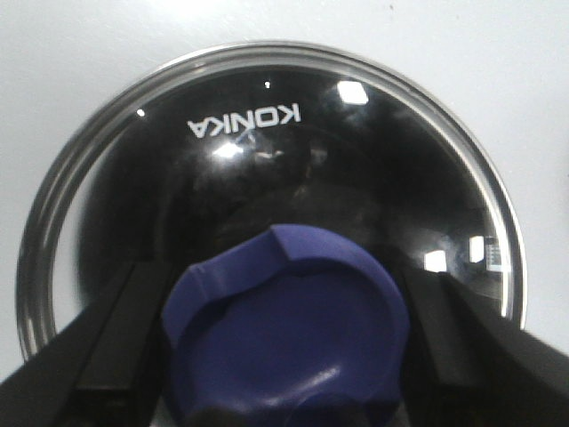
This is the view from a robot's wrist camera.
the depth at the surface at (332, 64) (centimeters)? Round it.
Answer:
18
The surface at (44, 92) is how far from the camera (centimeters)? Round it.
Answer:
26
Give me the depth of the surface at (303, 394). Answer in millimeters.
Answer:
88
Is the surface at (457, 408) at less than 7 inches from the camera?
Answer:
Yep
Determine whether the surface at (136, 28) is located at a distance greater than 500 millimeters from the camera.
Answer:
Nope
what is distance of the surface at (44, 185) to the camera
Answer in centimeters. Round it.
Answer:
17
